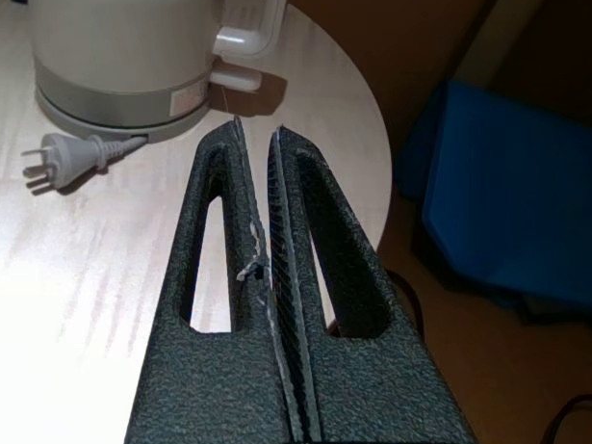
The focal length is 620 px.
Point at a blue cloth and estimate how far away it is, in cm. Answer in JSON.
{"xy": [531, 186], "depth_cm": 73.6}
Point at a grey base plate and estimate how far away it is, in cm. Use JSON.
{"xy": [167, 133], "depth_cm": 45.3}
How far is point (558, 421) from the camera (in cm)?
64.2
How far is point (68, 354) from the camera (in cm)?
33.7
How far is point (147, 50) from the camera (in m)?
0.396
